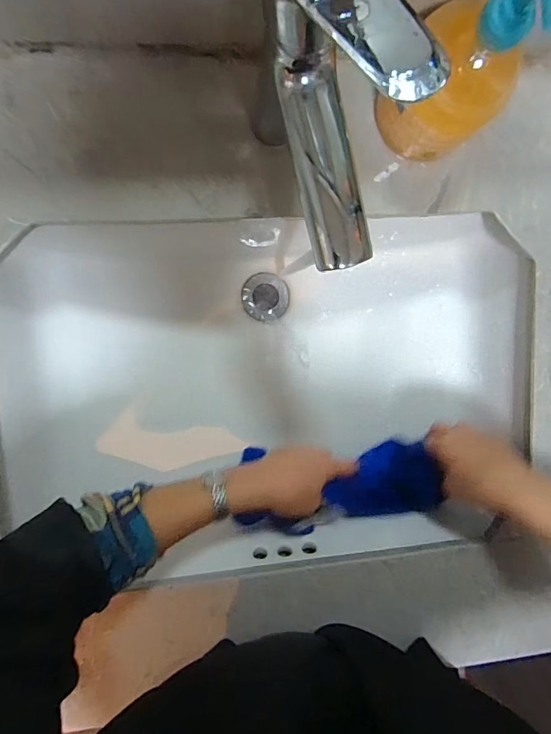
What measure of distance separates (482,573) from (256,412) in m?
0.31

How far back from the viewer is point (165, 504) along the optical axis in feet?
1.14

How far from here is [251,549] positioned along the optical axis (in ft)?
1.48

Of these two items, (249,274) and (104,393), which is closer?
(104,393)

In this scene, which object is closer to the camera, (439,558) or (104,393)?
(439,558)

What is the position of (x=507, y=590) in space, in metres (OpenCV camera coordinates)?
(0.248, 0.238, 0.441)

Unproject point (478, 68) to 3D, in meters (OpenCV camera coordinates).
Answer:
(0.141, -0.208, 0.283)

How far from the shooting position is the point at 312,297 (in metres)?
0.54

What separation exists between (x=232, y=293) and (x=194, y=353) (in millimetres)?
90

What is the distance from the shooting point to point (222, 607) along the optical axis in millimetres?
404

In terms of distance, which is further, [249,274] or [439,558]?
[249,274]

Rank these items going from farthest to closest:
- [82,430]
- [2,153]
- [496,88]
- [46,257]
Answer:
[82,430]
[46,257]
[2,153]
[496,88]

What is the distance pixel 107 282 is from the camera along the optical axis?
46.2 cm

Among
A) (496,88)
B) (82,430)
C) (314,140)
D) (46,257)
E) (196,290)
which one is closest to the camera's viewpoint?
(314,140)

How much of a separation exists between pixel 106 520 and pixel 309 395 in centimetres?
30.0

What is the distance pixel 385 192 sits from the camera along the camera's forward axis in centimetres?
37.5

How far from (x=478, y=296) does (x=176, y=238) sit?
360mm

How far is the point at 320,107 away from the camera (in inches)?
9.96

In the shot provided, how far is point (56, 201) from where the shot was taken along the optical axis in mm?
350

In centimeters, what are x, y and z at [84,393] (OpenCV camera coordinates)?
(-20.9, 2.9, 45.9)

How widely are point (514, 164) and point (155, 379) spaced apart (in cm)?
44.0

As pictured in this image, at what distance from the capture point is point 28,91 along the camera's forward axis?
0.34 metres

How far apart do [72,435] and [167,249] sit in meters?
0.23
